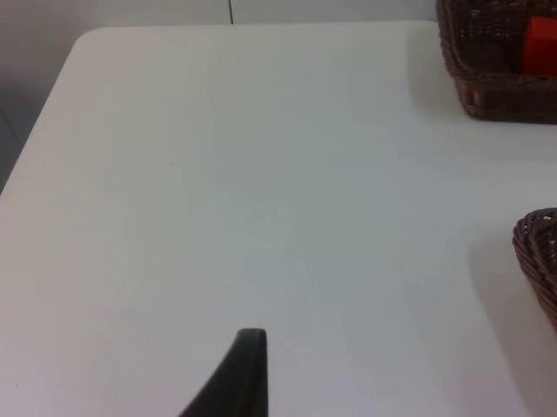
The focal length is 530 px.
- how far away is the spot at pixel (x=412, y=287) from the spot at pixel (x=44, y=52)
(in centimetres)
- 64 cm.
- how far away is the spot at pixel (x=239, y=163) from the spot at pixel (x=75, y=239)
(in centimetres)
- 18 cm.
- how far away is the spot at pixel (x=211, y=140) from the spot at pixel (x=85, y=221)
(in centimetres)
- 16 cm.
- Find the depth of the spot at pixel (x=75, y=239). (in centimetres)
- 51 cm.
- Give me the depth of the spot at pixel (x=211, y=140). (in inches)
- 23 in.
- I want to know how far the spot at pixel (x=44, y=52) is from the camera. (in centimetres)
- 79 cm.
